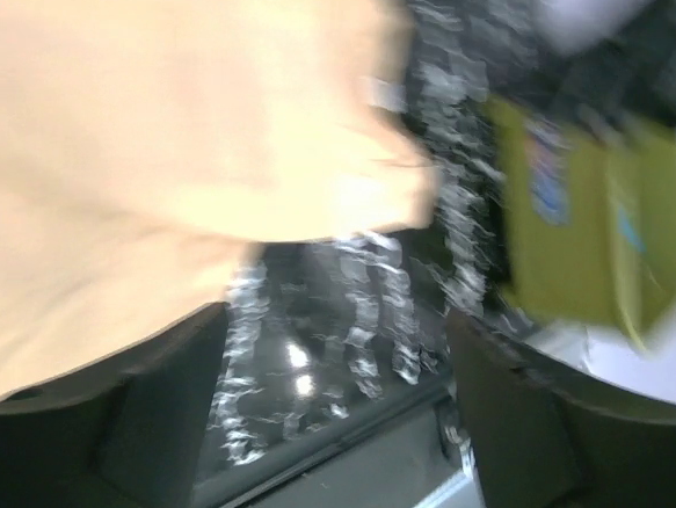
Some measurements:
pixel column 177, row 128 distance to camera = 369 millimetres
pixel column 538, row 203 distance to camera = 563 millimetres
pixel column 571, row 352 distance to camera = 785 millimetres
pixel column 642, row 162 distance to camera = 679 millimetres
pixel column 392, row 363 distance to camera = 526 millimetres
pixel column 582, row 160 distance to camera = 506 millimetres
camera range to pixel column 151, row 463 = 84 millimetres
